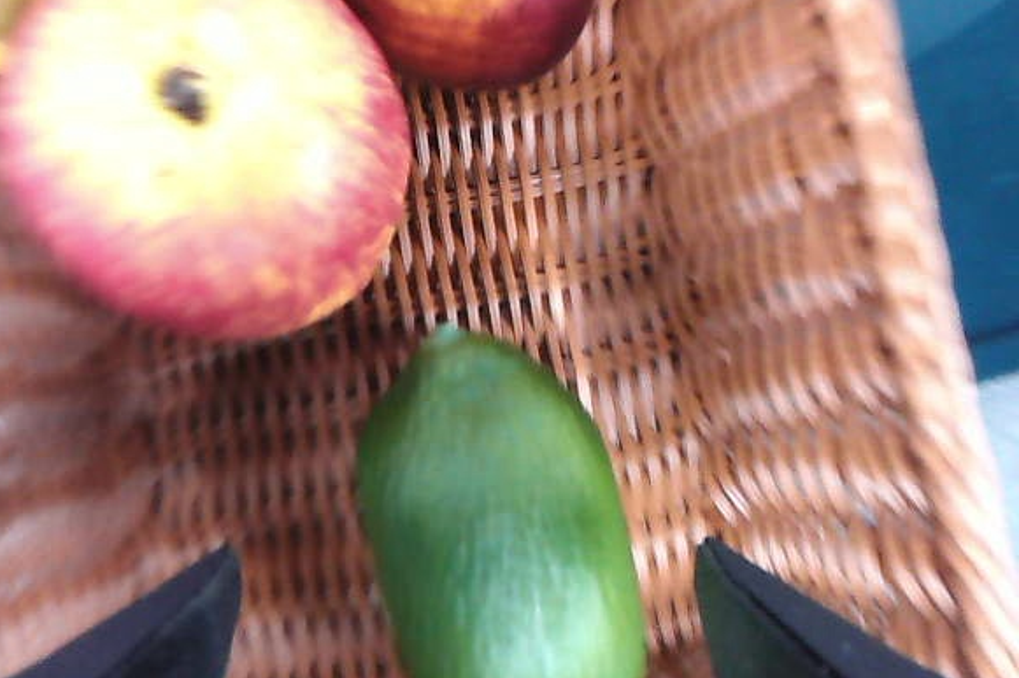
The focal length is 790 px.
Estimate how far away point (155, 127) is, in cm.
12.3
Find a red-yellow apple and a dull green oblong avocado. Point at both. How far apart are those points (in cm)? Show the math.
Red-yellow apple: pixel (197, 135), depth ≈ 12.4 cm
Dull green oblong avocado: pixel (504, 550), depth ≈ 13.8 cm
Offset in the image plane ≈ 8.3 cm
Depth offset = 13.8 - 12.4 = 1.4 cm
Total distance = sqrt(offset in the image plane^2 + depth offset^2) = sqrt(8.3^2 + 1.4^2) = 8.4 cm
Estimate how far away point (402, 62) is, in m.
0.160
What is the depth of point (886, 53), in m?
0.149
